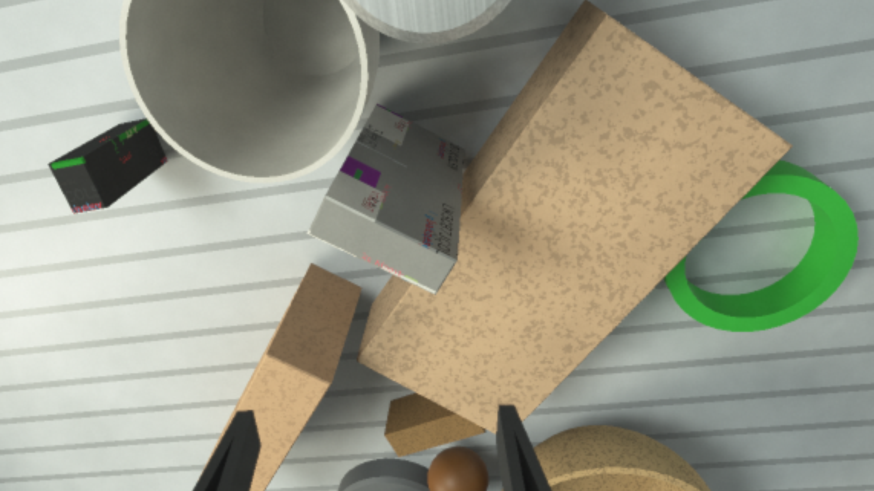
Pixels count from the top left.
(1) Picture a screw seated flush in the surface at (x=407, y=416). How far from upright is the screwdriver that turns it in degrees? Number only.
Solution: 90
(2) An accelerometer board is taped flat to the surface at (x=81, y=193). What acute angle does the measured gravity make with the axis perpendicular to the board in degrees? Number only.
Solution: 0
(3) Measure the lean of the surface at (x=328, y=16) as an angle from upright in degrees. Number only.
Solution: 90
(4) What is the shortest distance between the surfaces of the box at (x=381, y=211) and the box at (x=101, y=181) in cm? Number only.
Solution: 12
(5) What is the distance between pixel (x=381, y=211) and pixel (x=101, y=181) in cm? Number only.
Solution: 16
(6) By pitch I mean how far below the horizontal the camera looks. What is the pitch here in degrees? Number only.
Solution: 62
